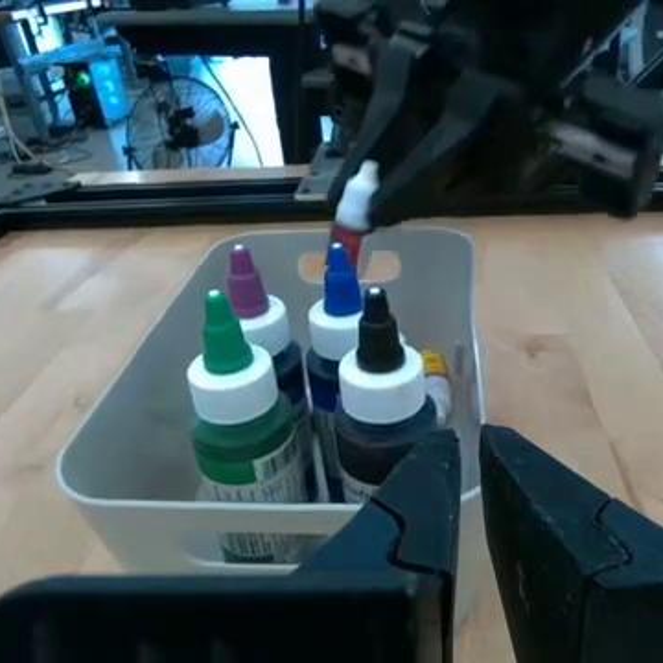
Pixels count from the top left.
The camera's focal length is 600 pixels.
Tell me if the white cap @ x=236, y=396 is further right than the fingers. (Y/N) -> N
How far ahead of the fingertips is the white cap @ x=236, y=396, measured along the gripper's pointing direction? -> About 2.8 in along the axis.
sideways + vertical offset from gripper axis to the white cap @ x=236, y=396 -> You'd move 2.5 in left and 1.0 in down.
